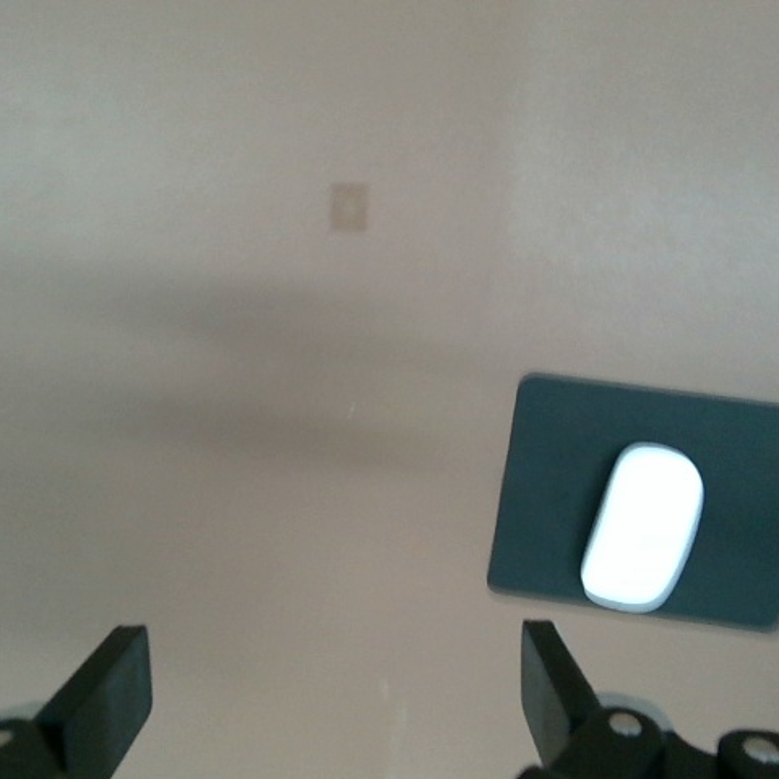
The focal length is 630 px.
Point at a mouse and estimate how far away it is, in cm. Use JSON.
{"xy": [645, 528], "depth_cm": 40.9}
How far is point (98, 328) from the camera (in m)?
0.433
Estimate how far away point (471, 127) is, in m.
0.382
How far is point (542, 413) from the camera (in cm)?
41.7
